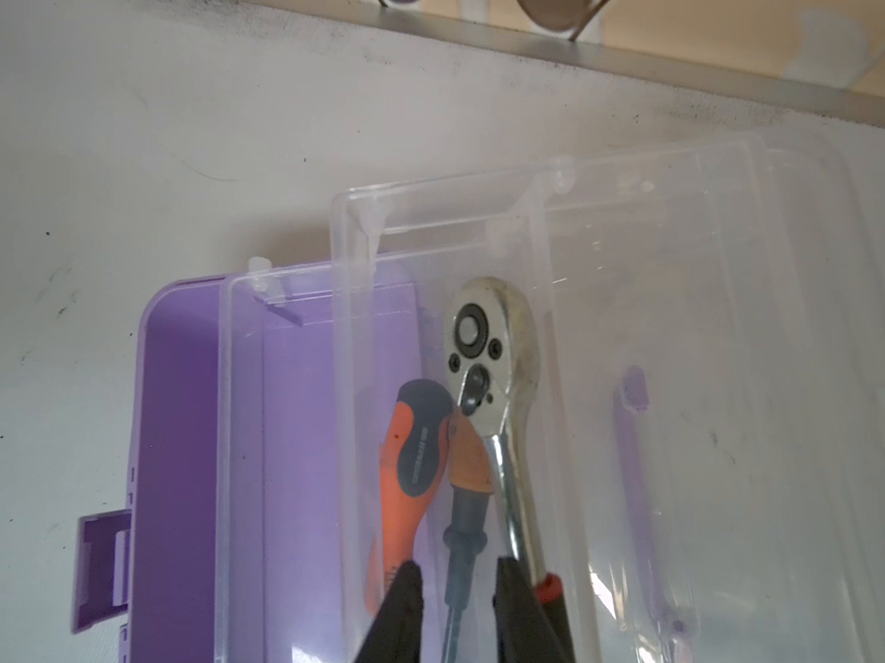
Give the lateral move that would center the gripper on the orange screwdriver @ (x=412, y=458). The left-right offset of the orange screwdriver @ (x=412, y=458) with respect to the end effector is 1.5 centimetres to the left.
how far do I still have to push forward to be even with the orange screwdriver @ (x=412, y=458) For the fingertips to be even with the orange screwdriver @ (x=412, y=458), the arm must advance 5.8 centimetres.
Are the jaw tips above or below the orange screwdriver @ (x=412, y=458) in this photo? In the photo, the jaw tips are below the orange screwdriver @ (x=412, y=458).
